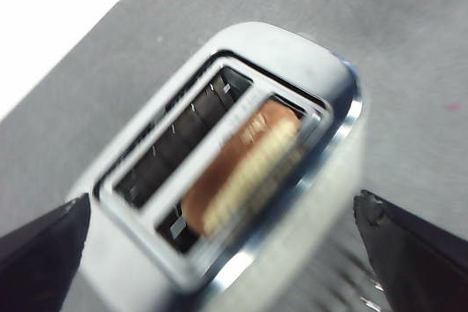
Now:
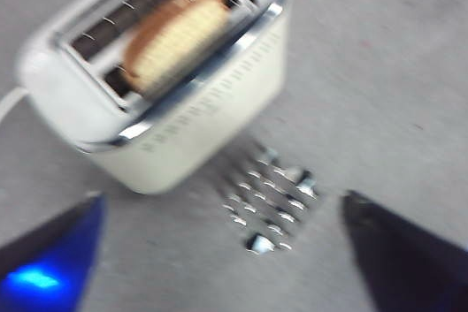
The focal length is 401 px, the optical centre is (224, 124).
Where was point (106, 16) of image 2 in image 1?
[152, 143]
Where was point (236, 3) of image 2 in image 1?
[302, 111]
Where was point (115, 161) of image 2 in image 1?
out of view
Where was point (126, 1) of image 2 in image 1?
[171, 123]
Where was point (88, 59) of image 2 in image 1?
[140, 206]
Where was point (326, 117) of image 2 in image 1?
[425, 208]
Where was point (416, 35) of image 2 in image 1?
out of view
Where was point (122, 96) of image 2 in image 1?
[185, 253]
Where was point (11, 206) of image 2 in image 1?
out of view
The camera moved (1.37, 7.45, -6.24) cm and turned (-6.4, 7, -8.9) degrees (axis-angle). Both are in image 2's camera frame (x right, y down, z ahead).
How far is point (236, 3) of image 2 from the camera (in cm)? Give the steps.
In image 1: (302, 111)
Lens distortion: small
Without the rotation = (302, 111) rotated by (6.4, -7, 8.9) degrees = (257, 75)
Disparity in y = 75 - 3 = 72 px
Pixels from centre = 75 - 124 = -49 px
Depth = (focal length * move down - pixels from centre * move ahead) / disparity = (401 * 7.45 - (-49) * (-6.24)) / 72 = (2987.45 - 305.76) / 72 = 2681.69 / 72 = 37.2 cm
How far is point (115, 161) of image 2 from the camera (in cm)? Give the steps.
In image 1: out of view, so can't triangulate
Depth by eye ≈ 35.2 cm
